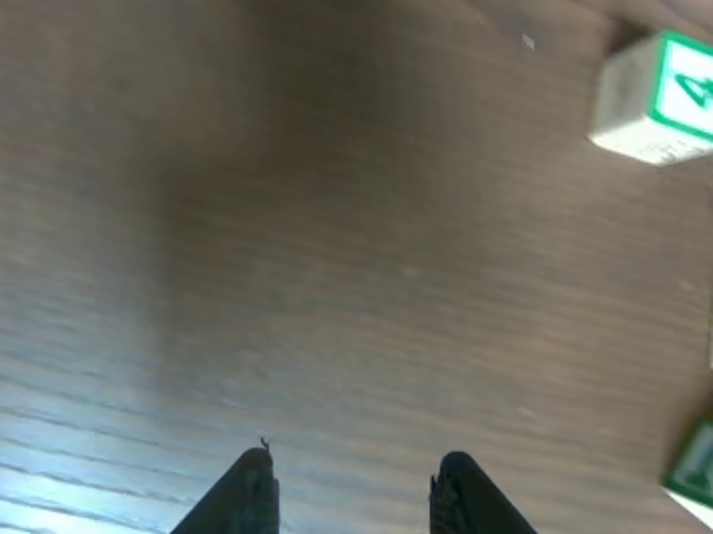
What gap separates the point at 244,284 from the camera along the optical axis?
0.188 metres

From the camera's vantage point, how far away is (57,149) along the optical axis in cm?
17.7

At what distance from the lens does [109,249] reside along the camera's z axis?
0.179 metres

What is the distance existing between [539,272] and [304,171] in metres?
0.082

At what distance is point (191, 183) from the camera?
0.607ft

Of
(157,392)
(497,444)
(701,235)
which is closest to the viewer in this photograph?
(157,392)

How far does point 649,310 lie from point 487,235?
65mm

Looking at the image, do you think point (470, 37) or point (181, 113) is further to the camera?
point (470, 37)

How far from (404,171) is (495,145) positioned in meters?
0.032

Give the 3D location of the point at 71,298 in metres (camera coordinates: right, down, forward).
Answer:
(-0.077, 0.008, 0.176)

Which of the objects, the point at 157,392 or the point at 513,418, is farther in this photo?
the point at 513,418

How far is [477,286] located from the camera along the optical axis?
20.6cm

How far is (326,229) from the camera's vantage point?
194 millimetres

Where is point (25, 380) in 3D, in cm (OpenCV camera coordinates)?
(-8.8, 3.0, 17.3)

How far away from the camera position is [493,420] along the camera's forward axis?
0.674 feet

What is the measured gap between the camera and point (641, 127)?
0.194 m

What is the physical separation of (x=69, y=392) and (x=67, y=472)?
21 millimetres

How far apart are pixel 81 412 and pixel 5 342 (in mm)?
27

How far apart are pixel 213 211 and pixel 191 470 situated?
7.3 centimetres

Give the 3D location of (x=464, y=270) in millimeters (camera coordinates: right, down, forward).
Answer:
(34, 1, 205)

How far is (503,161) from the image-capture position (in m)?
0.209

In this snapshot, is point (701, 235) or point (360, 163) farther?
point (701, 235)

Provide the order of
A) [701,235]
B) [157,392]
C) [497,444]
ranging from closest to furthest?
[157,392] → [497,444] → [701,235]
